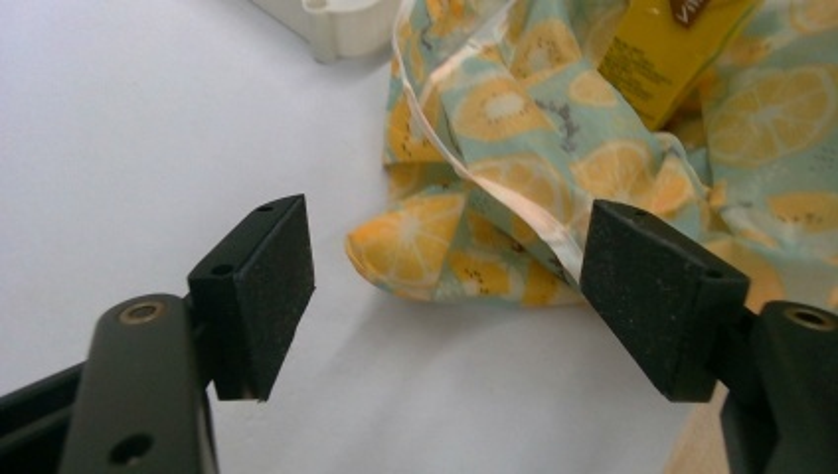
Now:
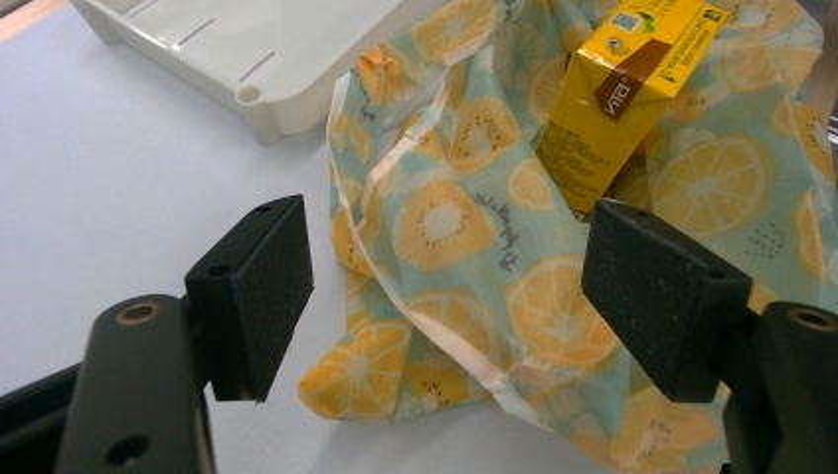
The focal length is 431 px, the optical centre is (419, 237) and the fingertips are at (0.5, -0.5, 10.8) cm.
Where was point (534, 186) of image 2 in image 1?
[598, 89]
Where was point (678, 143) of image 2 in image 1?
[739, 82]
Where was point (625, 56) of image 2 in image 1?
out of view
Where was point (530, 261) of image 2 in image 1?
[592, 145]
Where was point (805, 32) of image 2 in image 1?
out of view
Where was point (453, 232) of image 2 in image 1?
[516, 112]
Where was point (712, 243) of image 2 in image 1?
[772, 167]
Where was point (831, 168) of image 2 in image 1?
out of view
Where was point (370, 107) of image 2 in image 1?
[429, 36]
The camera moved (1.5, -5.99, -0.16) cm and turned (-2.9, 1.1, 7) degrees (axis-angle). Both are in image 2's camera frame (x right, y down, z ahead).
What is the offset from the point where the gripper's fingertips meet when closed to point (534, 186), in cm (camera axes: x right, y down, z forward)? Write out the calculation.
Same point in image 1: (598, 89)
Lens distortion: small
Corrected for the turn = (598, 89) rotated by (2.9, -1.1, -7) degrees = (571, 45)
Parallax in y = 45 - 186 = -141 px
Pixels from centre = 45 - 237 = -192 px
Depth = (focal length · move down - pixels from centre · move ahead) / parallax = (431 · (-5.99) - (-192) · (-0.16)) / (-141) = (-2581.69 - 30.72) / (-141) = -2612.41 / (-141) = 18.5 cm
Right of the camera = (x - centre x) · depth / focal length = (534 - 419) · 18.5 / 431 = 4.9 cm
Down from the camera = (y - centre y) · depth / focal length = (186 - 237) · 18.5 / 431 = -2.2 cm
From the fingertips = (right, down, depth) - fingertips = (4.9, -2.2, 18.5) - (0.5, -0.5, 10.8) = (4.4, -1.7, 7.7) cm
Would the fingertips close on that exact spot? no
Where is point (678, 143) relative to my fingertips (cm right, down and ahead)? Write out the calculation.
Same point in image 1: (739, 82)
Lens distortion: small
Corrected for the turn = (739, 82) rotated by (2.9, -1.1, -7) degrees = (711, 21)
Parallax in y = 21 - 143 = -122 px
Pixels from centre = 21 - 237 = -216 px
Depth = (focal length · move down - pixels from centre · move ahead) / parallax = (431 · (-5.99) - (-216) · (-0.16)) / (-122) = (-2581.69 - 34.56) / (-122) = -2616.25 / (-122) = 21.4 cm
Right of the camera = (x - centre x) · depth / focal length = (678 - 419) · 21.4 / 431 = 12.9 cm
Down from the camera = (y - centre y) · depth / focal length = (143 - 237) · 21.4 / 431 = -4.7 cm
From the fingertips = (right, down, depth) - fingertips = (12.9, -4.7, 21.4) - (0.5, -0.5, 10.8) = (12.4, -4.2, 10.6) cm
Would the fingertips close on that exact spot? no
